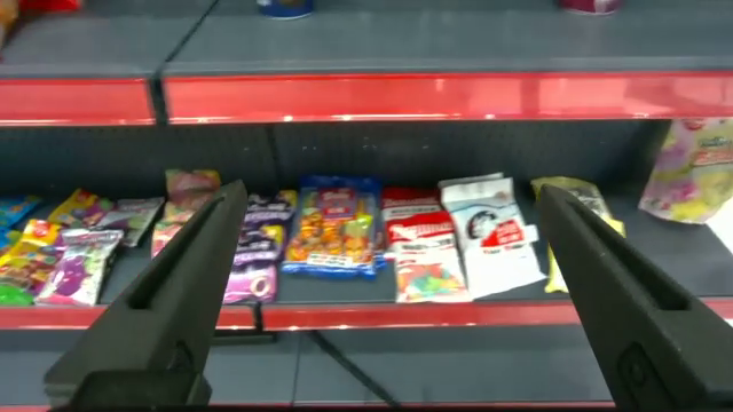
* **relative depth the surface at (132, 134) wrt the surface at (346, 41):** 14.6 in
* **relative depth the surface at (20, 236) wrt the surface at (125, 20):** 11.2 in
* **relative depth the surface at (701, 276) wrt the surface at (679, 41):** 12.7 in
* **estimated depth of the snack bags at (332, 223):** 27.5 in
* **the surface at (671, 181) depth (from camera):** 28.3 in
